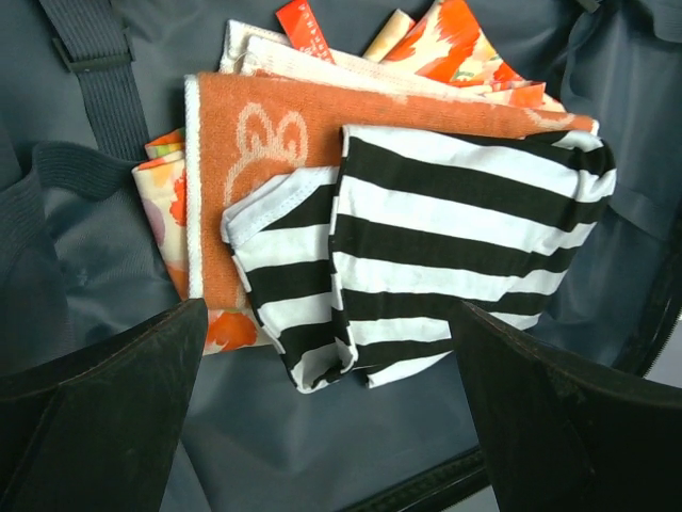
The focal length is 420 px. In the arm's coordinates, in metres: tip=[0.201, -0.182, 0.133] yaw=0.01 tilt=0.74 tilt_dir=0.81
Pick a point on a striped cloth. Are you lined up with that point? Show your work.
Striped cloth: at (429, 221)
Spot straight below the gripper: (260, 257)
Gap right in the picture: about 0.092 m
Gap up in the picture: about 0.008 m
Picture right, in the arm's axes = (cos(yaw), sin(yaw)) = (cos(0.01), sin(0.01)) = (1.000, 0.010)
Picture up, in the arm's axes = (-sin(yaw), cos(yaw)) = (-0.010, 1.000)
Move = gap right * picture right + gap up * picture up = 0.092 * (1.000, 0.010) + 0.008 * (-0.010, 1.000) = (0.092, 0.009) m
New position = tip + move = (0.201, -0.182) + (0.092, 0.009) = (0.293, -0.173) m
Distance to move = sqrt(0.092^2 + 0.009^2) = 0.092 m
Lined up (within 0.02 m)? 0.092 >= 0.02, so no
